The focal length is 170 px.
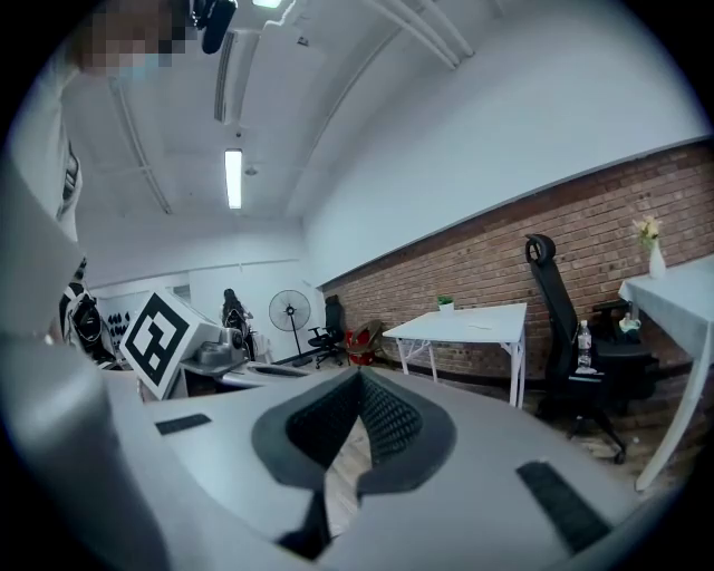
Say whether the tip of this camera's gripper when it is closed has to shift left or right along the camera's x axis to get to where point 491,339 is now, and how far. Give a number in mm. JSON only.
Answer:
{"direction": "right", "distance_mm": 532}

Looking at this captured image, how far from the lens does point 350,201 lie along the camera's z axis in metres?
2.190

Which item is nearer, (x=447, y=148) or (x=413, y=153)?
(x=447, y=148)

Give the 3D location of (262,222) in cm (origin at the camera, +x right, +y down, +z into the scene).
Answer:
(-217.7, -141.5, 335.3)

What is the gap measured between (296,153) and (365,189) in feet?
4.109

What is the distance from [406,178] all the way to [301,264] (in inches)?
113.92

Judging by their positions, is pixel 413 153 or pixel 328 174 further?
pixel 328 174

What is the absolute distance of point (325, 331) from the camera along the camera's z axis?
10.445 ft

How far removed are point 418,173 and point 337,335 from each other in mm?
2624

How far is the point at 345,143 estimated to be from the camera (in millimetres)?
1981

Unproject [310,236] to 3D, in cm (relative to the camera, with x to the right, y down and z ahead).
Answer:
(-106.4, -105.2, 350.0)

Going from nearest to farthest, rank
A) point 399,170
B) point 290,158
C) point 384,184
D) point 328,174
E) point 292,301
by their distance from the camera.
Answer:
point 399,170
point 384,184
point 290,158
point 328,174
point 292,301

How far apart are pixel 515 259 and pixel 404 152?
138.3cm

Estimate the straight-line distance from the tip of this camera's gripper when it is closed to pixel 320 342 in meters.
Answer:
2.944

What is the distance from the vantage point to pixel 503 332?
56.4 centimetres

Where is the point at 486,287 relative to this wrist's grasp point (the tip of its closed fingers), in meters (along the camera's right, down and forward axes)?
(1.002, -0.040, 1.032)

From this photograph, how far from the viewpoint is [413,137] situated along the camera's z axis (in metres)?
1.258

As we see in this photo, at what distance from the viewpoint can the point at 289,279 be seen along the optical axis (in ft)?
11.375

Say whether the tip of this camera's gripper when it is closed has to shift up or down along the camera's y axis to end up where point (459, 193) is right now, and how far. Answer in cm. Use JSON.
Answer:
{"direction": "up", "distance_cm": 75.5}

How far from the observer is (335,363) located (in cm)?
277.1

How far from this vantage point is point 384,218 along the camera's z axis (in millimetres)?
1755

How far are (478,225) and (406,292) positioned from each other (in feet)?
3.214

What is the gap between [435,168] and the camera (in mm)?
1182

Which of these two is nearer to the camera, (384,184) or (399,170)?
(399,170)

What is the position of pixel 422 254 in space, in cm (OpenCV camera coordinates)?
(61.9, -30.4, 160.2)

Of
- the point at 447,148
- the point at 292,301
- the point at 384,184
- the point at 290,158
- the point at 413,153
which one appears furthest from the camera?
the point at 292,301

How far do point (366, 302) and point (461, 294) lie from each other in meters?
1.375
